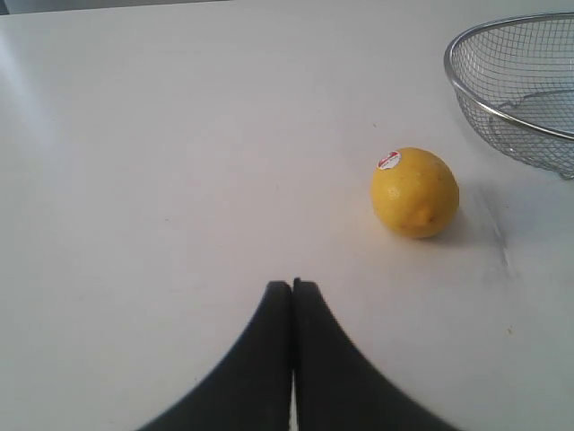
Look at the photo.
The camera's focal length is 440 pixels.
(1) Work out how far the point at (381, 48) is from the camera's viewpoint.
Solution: 51.8 centimeters
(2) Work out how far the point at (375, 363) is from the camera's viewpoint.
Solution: 23.3 centimeters
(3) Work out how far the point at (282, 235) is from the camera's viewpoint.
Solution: 30.3 centimeters
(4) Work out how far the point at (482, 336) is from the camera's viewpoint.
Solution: 24.5 centimeters
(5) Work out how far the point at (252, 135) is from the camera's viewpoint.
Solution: 39.7 centimeters
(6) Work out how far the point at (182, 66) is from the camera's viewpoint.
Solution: 49.9 centimeters
